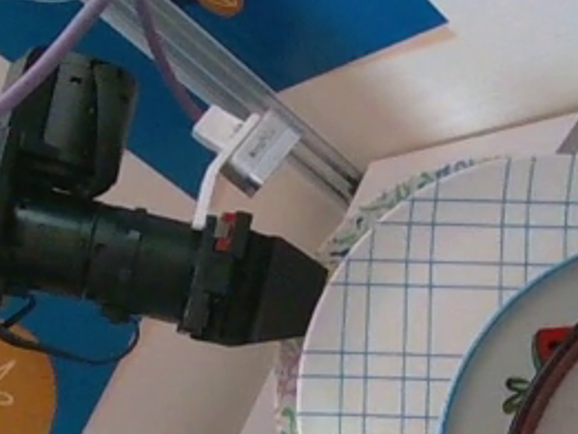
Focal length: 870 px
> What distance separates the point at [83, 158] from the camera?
It's 45.8 centimeters away.
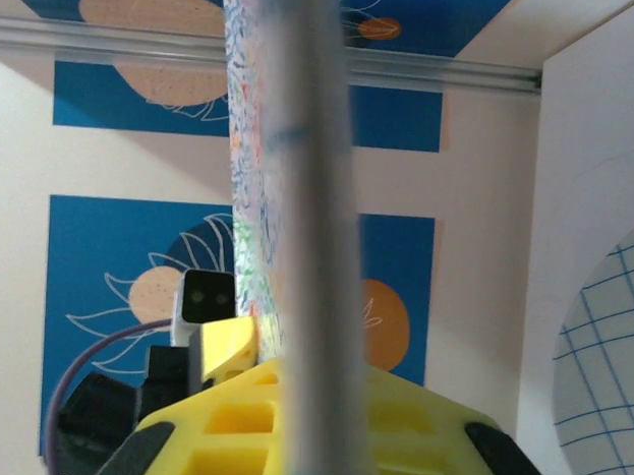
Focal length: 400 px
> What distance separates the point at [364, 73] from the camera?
It's 62.4 centimeters away.
